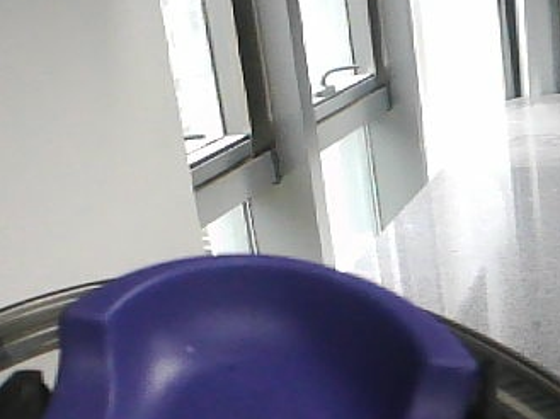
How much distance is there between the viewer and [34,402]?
4.10 inches

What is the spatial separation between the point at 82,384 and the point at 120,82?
64.4 cm

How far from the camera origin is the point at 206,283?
0.400ft

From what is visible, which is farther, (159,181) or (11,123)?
(159,181)

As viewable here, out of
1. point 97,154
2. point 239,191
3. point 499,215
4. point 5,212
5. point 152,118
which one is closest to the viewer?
point 5,212

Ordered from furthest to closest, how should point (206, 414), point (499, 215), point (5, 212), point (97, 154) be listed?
point (499, 215)
point (97, 154)
point (5, 212)
point (206, 414)

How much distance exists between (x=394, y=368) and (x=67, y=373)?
44 millimetres

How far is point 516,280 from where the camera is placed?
44.03 inches

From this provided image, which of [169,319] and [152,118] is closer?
[169,319]

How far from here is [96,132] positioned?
0.69m

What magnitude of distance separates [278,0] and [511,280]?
0.90m

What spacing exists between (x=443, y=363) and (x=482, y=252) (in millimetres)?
1163

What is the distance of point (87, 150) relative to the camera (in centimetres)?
68.3

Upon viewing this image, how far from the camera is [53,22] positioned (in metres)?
0.64

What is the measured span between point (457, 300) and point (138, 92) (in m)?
0.53

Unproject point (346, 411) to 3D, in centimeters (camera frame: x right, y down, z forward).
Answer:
(0.9, 2.7, 11.3)

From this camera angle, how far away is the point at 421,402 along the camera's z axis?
0.362 ft

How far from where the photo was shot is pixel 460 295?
1092 millimetres

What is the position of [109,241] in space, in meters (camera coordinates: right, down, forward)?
(-0.145, 0.027, 0.709)

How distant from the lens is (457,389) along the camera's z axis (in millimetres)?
111

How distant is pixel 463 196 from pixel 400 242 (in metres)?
0.28

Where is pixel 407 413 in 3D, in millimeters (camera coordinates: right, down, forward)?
(16, 26, 110)

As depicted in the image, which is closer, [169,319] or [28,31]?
[169,319]
